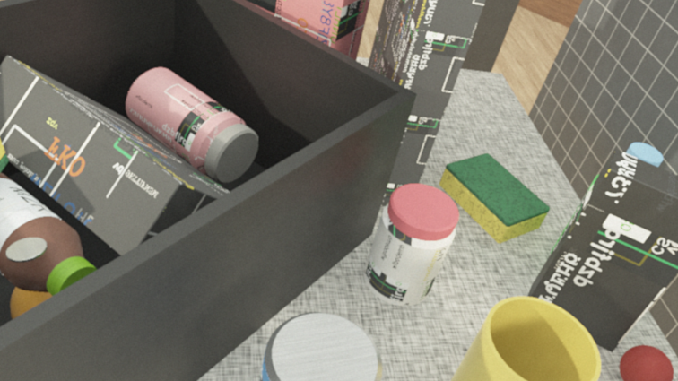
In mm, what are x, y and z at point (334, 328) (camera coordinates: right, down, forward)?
(-3, 89, 389)

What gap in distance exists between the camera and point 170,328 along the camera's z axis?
1.268 feet

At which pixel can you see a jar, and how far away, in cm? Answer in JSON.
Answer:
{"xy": [411, 244], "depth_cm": 50.4}

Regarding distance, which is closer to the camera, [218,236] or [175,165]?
[218,236]

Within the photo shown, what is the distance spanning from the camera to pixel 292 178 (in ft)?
1.36

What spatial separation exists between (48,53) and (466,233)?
447 millimetres

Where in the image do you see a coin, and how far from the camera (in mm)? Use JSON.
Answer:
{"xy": [26, 249], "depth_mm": 377}

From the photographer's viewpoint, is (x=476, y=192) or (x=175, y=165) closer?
(x=175, y=165)

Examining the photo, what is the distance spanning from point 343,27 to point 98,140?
0.964 feet

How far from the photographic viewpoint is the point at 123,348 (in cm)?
35.3

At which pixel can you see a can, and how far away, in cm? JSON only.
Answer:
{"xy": [317, 375], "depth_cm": 36.1}

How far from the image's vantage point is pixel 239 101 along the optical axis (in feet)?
2.12

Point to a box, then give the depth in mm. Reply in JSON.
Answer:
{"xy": [90, 157], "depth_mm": 432}

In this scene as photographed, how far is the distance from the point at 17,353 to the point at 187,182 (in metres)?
0.18

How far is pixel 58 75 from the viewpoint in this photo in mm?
572

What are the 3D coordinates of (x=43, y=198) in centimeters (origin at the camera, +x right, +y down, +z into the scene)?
(-27.8, 0.8, 57.2)

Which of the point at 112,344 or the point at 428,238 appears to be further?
the point at 428,238

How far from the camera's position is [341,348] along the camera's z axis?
0.38m

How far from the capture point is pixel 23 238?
0.39 meters

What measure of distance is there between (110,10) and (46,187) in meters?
0.22

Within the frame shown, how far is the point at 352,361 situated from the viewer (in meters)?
0.37
